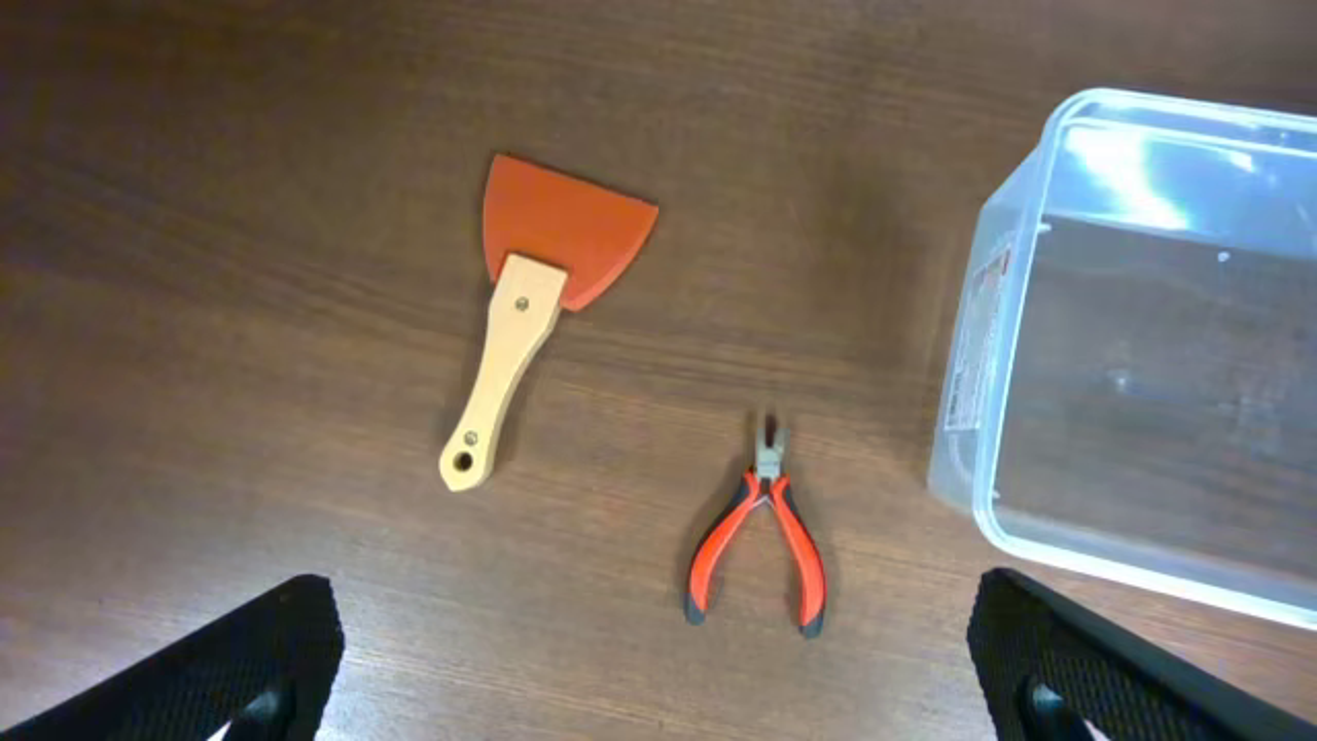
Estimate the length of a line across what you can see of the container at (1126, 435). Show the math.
Physical span ≈ 18.6 cm
Edges: (1118, 579), (1186, 102)
Span in the image = √((1186 - 1118)² + (579 - 102)²) = 482 px
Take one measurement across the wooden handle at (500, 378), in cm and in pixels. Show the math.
Physical span ≈ 12.6 cm
Edges: (464, 489), (539, 262)
Span in the image = √((539 - 464)² + (489 - 262)²) = 239 px
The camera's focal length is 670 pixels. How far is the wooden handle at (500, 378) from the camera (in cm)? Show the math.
Depth = focal length × physical span / span in the image = 670 × 12.6 / 239 = 35.3 cm
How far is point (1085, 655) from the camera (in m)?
0.071
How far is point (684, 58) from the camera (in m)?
0.379
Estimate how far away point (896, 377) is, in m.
0.353
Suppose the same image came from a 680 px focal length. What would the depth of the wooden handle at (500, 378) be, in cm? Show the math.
Depth = focal length × physical span / span in the image = 680 × 12.6 / 239 = 35.8 cm
